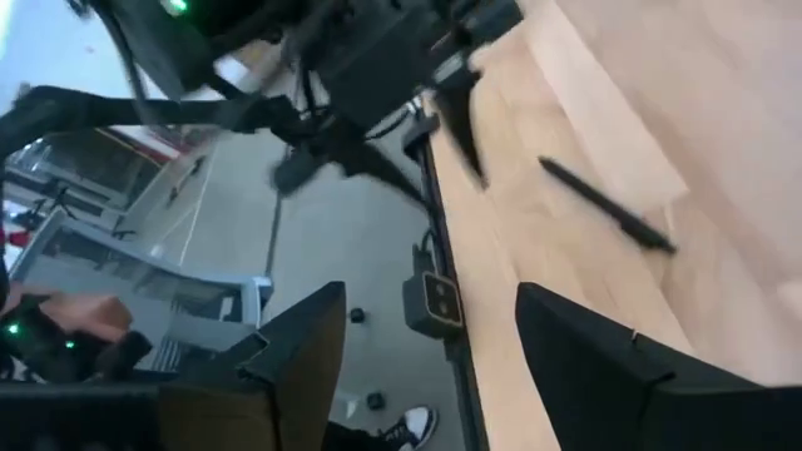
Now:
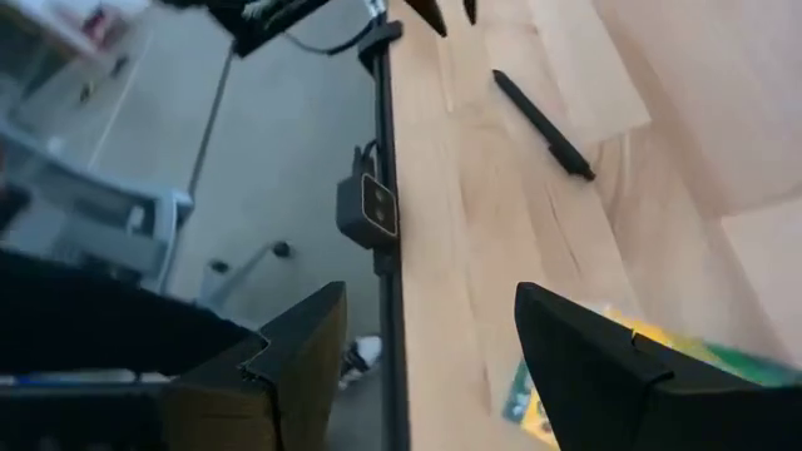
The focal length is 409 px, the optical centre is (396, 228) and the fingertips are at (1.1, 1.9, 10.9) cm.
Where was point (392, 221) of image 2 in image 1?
[456, 310]
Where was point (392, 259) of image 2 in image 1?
[462, 349]
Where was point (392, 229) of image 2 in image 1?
[457, 319]
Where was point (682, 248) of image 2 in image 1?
[746, 321]
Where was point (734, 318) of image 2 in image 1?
out of view
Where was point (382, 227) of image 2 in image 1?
[448, 319]
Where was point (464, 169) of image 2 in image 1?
[518, 253]
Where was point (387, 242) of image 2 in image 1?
[455, 332]
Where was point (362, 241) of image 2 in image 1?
[431, 333]
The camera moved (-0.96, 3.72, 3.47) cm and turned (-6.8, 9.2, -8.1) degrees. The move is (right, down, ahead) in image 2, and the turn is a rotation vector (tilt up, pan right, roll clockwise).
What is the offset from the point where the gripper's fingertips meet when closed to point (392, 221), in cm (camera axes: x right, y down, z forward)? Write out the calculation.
Match in image 1: (456, 310)
Lens distortion: small
Corrected for the turn = (456, 310) rotated by (6.8, -9.2, 8.1) degrees = (381, 263)
Disparity in y = 263 − 221 = 42 px
Pixels from centre = 263 − 228 = 35 px
Depth = (focal length × move down − pixels from centre × move ahead) ÷ disparity = (409 × 3.72 − 35 × 3.47) ÷ 42 = (1521.48 − 121.45) ÷ 42 = 1400.03 ÷ 42 = 33.3 cm
Right of the camera = (x − centre x) × depth ÷ focal length = (392 − 396) × 33.3 ÷ 409 = -0.3 cm
Down from the camera = (y − centre y) × depth ÷ focal length = (221 − 228) × 33.3 ÷ 409 = -0.6 cm
Offset = (right, down, depth) − fingertips = (-0.3, -0.6, 33.3) − (1.1, 1.9, 10.9) = (-1.4, -2.5, 22.4) cm
Would closing now pinch that exact spot? no
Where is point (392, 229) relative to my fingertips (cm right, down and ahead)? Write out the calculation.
Match in image 1: (457, 319)
Lens distortion: small
Corrected for the turn = (457, 319) rotated by (6.8, -9.2, 8.1) degrees = (381, 271)
Disparity in y = 271 − 229 = 42 px
Pixels from centre = 271 − 228 = 43 px
Depth = (focal length × move down − pixels from centre × move ahead) ÷ disparity = (409 × 3.72 − 43 × 3.47) ÷ 42 = (1521.48 − 149.21) ÷ 42 = 1372.27 ÷ 42 = 32.7 cm
Right of the camera = (x − centre x) × depth ÷ focal length = (392 − 396) × 32.7 ÷ 409 = -0.3 cm
Down from the camera = (y − centre y) × depth ÷ focal length = (229 − 228) × 32.7 ÷ 409 = 0.1 cm
Offset = (right, down, depth) − fingertips = (-0.3, 0.1, 32.7) − (1.1, 1.9, 10.9) = (-1.4, -1.8, 21.8) cm
Would closing now pinch that exact spot? no
